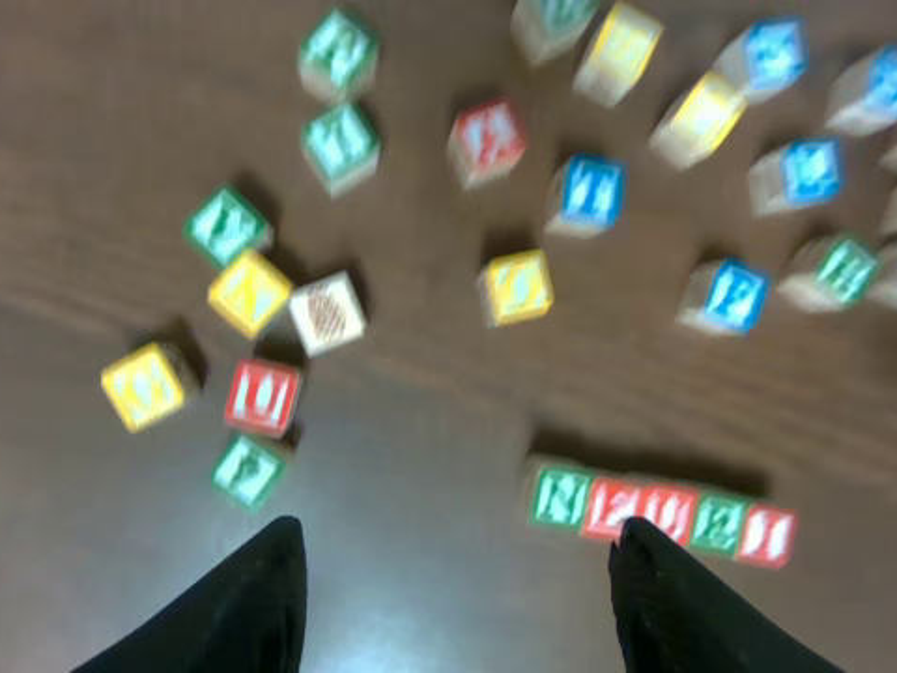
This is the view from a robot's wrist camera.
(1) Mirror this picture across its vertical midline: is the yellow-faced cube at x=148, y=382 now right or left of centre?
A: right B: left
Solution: A
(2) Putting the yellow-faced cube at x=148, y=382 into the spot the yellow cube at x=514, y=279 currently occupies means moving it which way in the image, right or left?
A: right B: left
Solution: A
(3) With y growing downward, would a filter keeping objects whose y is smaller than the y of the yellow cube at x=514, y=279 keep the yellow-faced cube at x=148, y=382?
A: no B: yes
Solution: A
